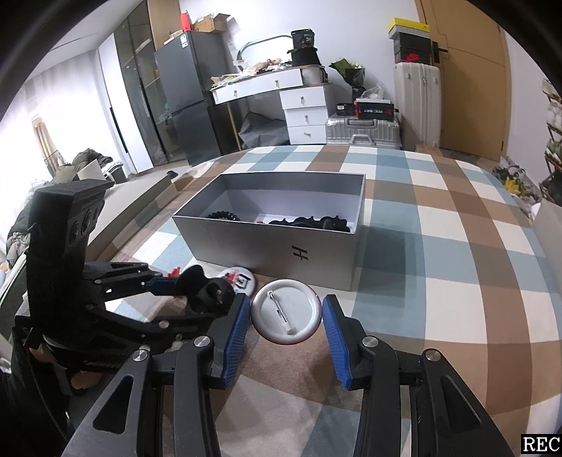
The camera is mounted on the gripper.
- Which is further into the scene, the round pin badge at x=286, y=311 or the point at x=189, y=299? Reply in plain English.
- The point at x=189, y=299 is further.
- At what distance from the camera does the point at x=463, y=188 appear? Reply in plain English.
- It's roughly 27.0cm from the lens.
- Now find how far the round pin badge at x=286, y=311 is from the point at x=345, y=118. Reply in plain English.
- Close to 135.6cm.
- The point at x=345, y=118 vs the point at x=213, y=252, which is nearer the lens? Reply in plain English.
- The point at x=213, y=252 is in front.
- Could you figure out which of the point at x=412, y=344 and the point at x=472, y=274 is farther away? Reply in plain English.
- The point at x=472, y=274 is farther.
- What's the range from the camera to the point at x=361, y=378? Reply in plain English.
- Its depth is about 6.2cm.
